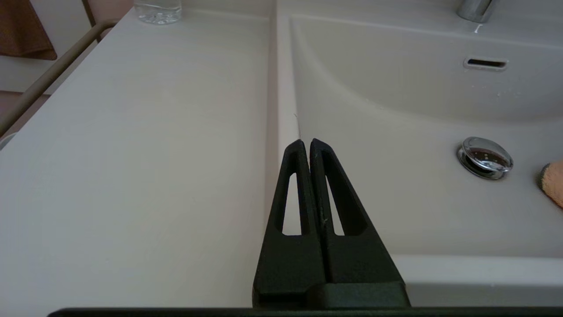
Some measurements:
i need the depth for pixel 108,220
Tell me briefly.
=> From where the picture was taken, pixel 108,220 is about 208 mm away.
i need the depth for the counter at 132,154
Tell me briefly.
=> From where the picture was taken, the counter at 132,154 is about 253 mm away.
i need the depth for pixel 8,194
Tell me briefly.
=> From where the picture was taken, pixel 8,194 is about 213 mm away.
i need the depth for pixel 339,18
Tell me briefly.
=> From where the picture was taken, pixel 339,18 is about 371 mm away.
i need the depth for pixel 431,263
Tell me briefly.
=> From where the picture was taken, pixel 431,263 is about 142 mm away.
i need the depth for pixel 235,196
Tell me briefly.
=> From where the picture was taken, pixel 235,196 is about 238 mm away.
